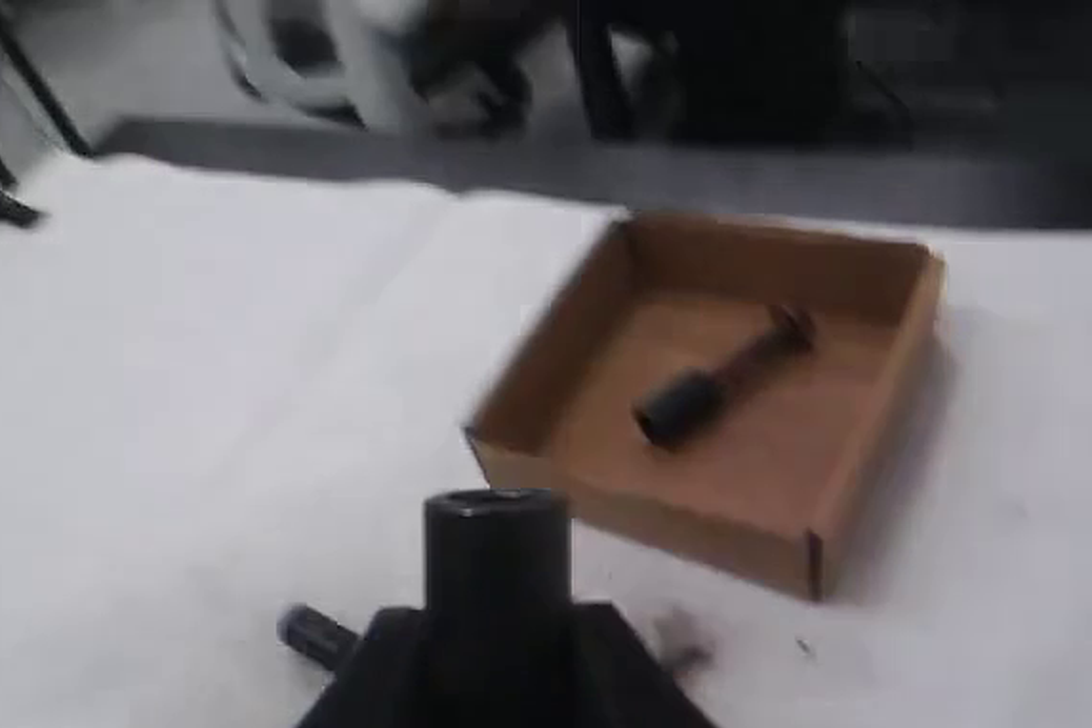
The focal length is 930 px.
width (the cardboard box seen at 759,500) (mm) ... 157
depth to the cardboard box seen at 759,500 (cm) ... 38.3
